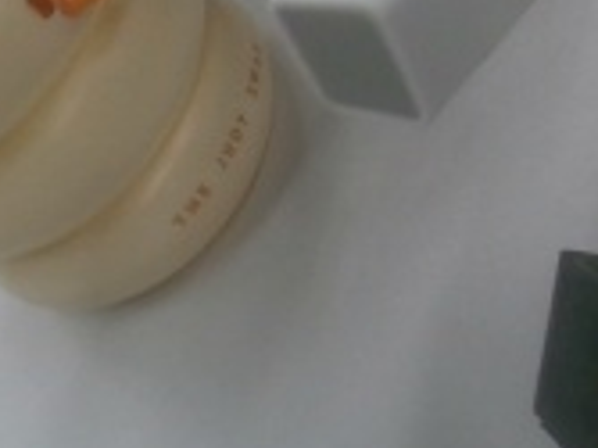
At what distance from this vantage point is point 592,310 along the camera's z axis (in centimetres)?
9.2

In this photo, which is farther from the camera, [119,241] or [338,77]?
[119,241]

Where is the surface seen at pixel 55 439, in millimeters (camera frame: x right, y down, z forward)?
(-64, 57, 197)

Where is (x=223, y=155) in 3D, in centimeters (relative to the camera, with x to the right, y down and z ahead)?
(-1.8, -1.6, 18.5)

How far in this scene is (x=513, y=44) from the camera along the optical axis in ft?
0.63

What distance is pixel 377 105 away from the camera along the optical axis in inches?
4.04

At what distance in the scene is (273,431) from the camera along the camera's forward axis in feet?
0.56

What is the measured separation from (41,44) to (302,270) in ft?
0.27

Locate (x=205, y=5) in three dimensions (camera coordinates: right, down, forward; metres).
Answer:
(-0.024, -0.055, 0.195)

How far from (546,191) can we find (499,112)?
2.4cm

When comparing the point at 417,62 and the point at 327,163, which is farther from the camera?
the point at 327,163

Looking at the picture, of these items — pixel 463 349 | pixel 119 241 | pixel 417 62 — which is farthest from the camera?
pixel 119 241

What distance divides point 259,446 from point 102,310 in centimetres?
6.6

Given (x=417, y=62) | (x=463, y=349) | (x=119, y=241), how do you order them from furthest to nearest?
1. (x=119, y=241)
2. (x=463, y=349)
3. (x=417, y=62)

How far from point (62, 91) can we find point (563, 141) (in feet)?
0.34

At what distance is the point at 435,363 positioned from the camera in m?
0.16

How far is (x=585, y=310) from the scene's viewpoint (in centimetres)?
9.4

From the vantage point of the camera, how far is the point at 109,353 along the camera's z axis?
0.20 metres

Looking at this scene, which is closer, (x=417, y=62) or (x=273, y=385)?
(x=417, y=62)

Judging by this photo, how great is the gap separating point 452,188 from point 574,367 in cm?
8.8

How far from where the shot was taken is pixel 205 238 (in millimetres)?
193

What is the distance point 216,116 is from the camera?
18.4 centimetres

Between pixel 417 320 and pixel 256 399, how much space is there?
0.04 meters
